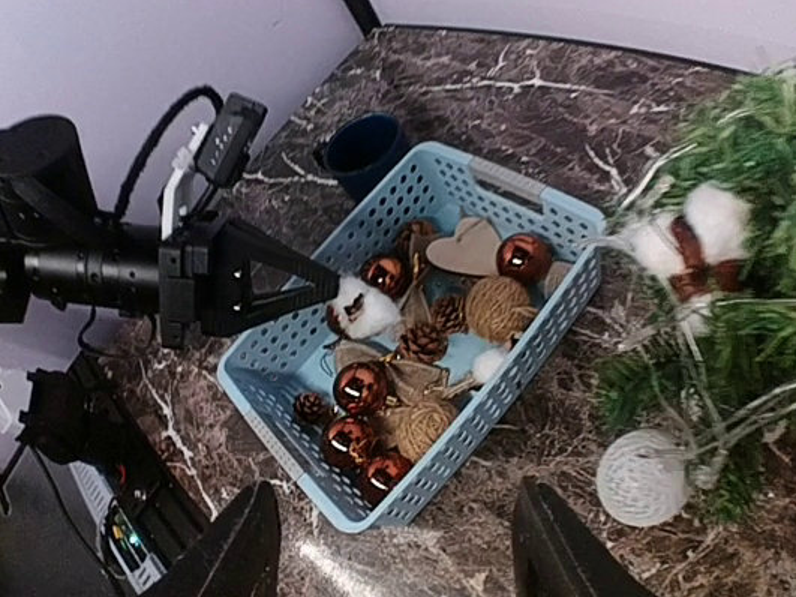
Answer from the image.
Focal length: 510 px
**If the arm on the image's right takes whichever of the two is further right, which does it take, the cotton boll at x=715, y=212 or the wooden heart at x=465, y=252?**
the cotton boll

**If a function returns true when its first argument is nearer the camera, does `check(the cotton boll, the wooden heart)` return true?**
yes

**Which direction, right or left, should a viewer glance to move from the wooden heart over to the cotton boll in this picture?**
right

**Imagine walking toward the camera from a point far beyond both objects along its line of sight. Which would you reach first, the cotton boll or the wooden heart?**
the wooden heart

